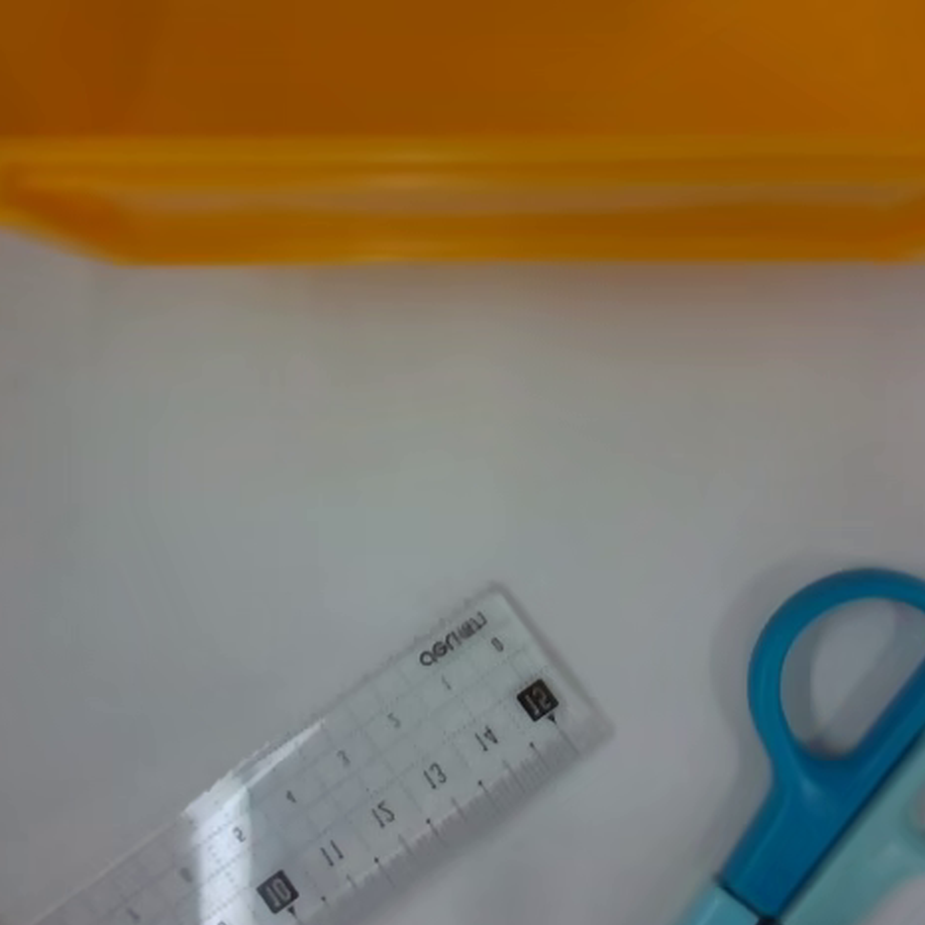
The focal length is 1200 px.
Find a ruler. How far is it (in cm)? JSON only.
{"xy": [460, 727], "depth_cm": 18.9}
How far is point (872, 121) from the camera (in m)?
0.178
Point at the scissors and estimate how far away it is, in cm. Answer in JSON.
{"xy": [759, 906], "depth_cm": 18.1}
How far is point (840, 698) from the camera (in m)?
0.185
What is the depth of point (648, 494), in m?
0.187
